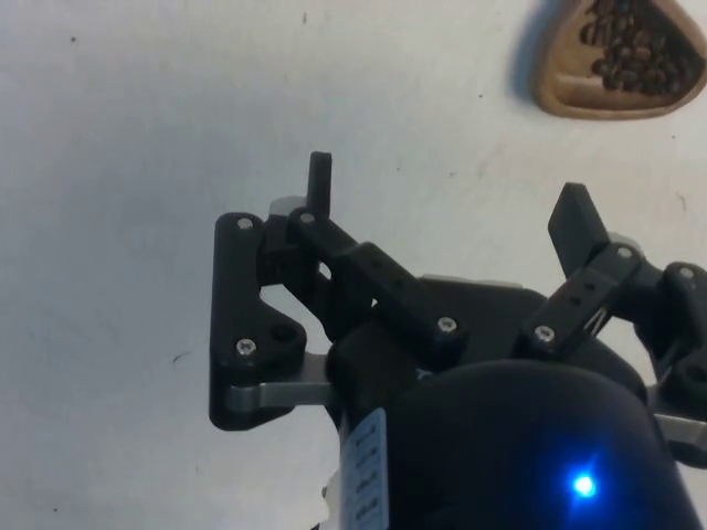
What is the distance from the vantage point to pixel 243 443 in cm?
53.2

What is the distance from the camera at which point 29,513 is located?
0.573 meters

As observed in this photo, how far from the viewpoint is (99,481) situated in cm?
55.2

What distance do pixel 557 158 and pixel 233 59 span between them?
19.1 cm

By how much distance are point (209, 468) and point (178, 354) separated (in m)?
0.129

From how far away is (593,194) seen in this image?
410 millimetres

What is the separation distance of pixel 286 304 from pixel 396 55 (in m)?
0.184

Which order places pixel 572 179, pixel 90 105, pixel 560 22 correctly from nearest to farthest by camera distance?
pixel 560 22, pixel 90 105, pixel 572 179

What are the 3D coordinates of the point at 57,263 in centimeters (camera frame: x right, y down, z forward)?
(-18.3, -0.8, 41.6)

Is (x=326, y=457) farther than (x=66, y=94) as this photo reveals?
Yes

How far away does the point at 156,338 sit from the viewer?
45.9cm

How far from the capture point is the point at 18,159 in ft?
1.222

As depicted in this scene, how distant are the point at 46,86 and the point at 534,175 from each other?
0.272 meters

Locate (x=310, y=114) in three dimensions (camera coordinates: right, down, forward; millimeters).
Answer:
(-25, -89, 367)

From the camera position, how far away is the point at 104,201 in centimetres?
39.2

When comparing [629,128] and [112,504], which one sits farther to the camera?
[112,504]

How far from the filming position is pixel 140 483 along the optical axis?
556mm

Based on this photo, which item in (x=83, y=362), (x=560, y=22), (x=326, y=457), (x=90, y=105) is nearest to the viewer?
(x=560, y=22)

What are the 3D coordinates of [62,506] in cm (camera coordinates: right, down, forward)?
(-24.7, 19.3, 56.9)

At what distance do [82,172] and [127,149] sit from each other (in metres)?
0.031

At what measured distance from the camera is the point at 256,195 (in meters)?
0.396

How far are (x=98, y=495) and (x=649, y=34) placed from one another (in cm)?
52.1

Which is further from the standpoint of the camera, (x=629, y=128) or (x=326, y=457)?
(x=326, y=457)
